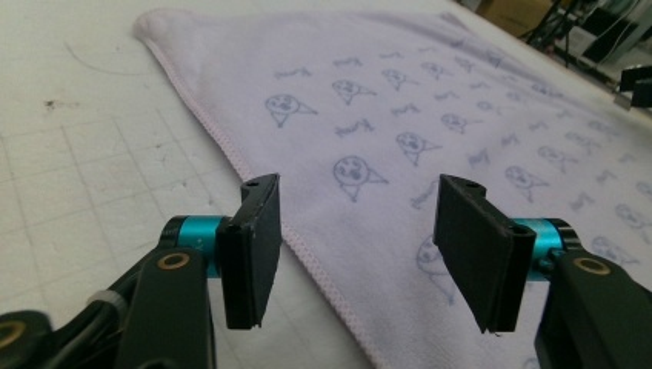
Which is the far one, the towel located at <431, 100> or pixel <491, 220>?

towel located at <431, 100>

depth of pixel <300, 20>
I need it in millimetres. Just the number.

288

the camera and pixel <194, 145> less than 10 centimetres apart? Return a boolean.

false

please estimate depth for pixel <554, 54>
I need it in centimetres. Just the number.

260.5

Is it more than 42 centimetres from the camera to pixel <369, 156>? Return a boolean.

false

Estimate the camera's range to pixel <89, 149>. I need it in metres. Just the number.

0.140

